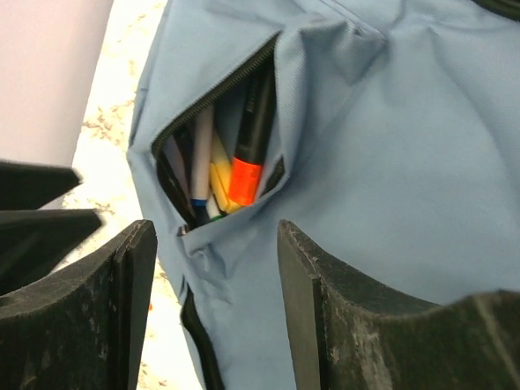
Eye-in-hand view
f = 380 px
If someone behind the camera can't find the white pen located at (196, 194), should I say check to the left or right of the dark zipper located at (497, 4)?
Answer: left
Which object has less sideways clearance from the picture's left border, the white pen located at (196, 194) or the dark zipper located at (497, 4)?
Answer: the white pen
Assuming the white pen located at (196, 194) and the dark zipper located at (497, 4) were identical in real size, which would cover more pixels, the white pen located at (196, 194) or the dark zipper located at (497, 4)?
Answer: the dark zipper
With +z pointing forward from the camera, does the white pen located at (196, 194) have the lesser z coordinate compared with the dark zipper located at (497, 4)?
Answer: no
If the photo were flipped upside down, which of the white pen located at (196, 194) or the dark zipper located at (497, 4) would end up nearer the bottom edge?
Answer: the dark zipper
